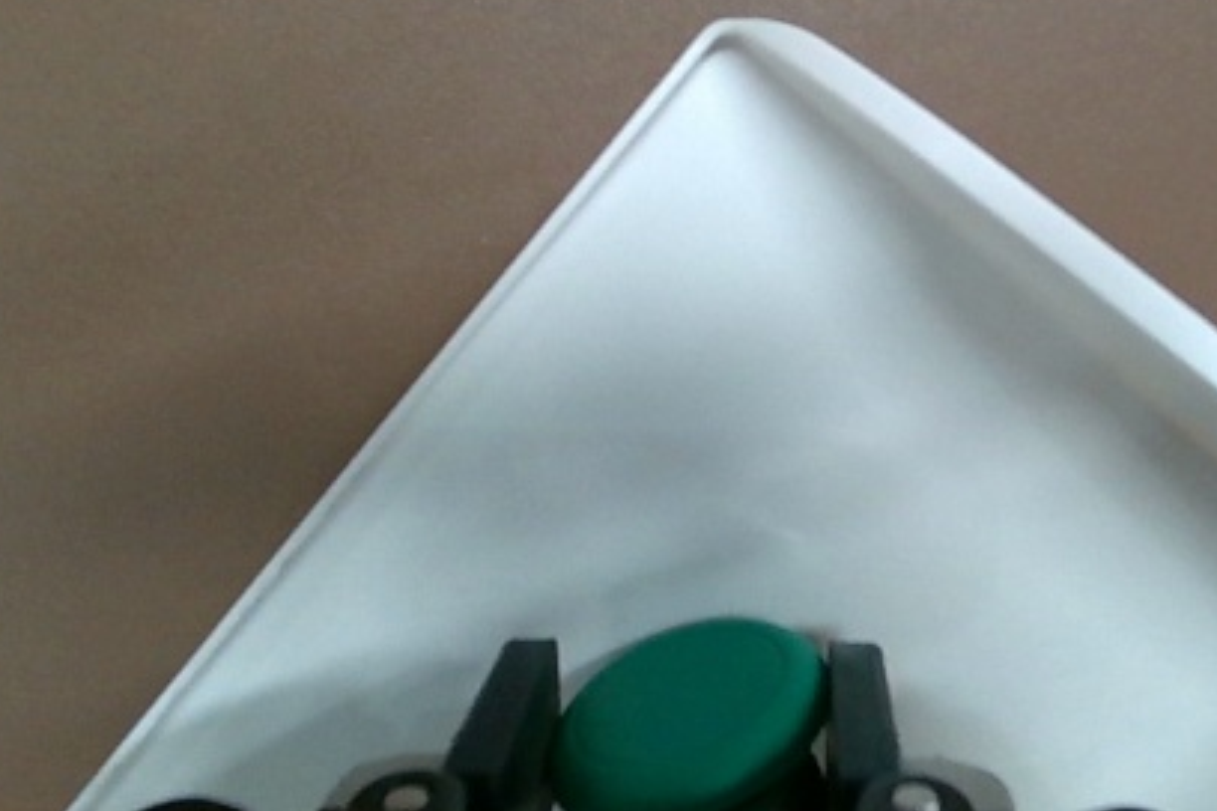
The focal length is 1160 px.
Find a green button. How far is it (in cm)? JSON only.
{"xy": [702, 714], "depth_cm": 14.4}
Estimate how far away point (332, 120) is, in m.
0.227
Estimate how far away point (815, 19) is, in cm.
23.4
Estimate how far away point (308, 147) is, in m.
0.227
